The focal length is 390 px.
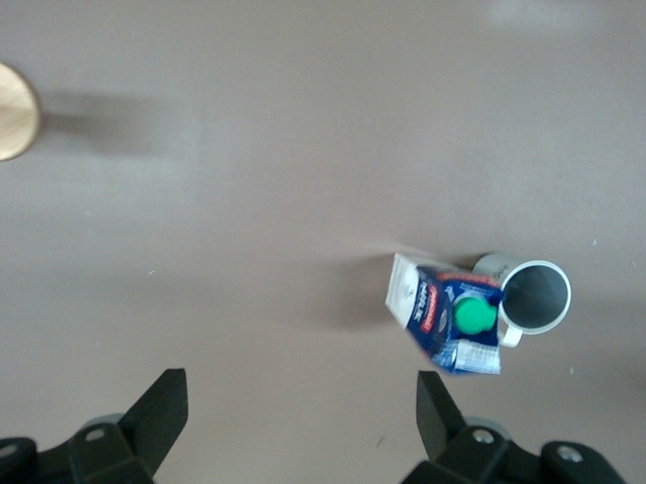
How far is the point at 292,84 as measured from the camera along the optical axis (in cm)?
50.1

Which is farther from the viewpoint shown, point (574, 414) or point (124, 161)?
point (574, 414)

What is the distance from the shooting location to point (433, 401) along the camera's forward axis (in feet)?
0.414

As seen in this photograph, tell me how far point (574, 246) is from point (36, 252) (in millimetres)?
731

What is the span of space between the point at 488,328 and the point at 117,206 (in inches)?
18.52

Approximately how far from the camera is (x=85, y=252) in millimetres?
523

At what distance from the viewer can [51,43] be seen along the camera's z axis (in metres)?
0.490

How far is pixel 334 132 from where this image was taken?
0.509 metres

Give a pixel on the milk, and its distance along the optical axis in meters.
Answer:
[439, 313], 0.363 meters

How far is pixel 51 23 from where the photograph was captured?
48.7 cm

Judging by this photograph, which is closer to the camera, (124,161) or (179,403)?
(179,403)

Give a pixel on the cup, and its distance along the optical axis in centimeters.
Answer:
(534,297), 49.8 centimeters

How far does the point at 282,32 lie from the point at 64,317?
1.575 feet

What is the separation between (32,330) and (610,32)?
0.864 metres

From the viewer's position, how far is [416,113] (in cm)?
50.8

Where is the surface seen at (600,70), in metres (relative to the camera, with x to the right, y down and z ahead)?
(0.357, -0.230, 0.505)

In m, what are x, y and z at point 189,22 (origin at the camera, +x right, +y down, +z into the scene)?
(-0.173, -0.283, 0.489)

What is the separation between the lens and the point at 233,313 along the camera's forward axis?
536 mm

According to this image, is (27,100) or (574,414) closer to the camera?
(27,100)
